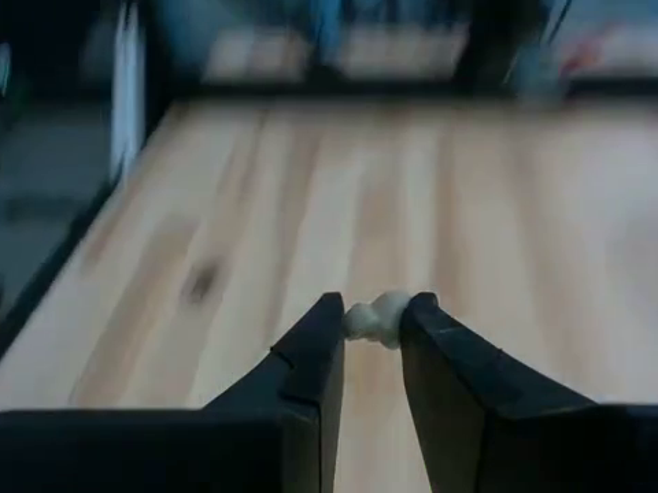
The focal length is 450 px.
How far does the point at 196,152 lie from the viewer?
1.503 ft

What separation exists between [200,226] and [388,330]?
30.6 cm

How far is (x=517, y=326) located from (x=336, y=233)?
15.2cm

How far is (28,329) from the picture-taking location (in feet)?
1.057

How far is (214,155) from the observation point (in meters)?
0.454

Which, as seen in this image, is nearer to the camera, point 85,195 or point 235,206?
point 235,206

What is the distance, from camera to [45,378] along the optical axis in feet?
0.965

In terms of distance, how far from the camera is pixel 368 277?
1.082ft

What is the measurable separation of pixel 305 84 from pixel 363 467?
40.3cm

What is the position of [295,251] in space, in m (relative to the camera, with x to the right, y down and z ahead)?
(-0.026, 0.004, 0.353)

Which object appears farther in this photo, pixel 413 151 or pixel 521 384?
pixel 413 151

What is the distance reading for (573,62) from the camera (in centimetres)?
47.0

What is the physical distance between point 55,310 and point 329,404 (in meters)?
0.334

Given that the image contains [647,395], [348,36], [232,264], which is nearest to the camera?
[647,395]

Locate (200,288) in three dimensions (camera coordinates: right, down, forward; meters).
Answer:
(-0.096, 0.031, 0.336)

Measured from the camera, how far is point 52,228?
0.401 meters

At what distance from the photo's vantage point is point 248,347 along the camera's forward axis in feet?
0.978

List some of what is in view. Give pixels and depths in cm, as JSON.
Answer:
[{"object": "tiny pale whitish decoration", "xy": [374, 318], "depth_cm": 10.5}]
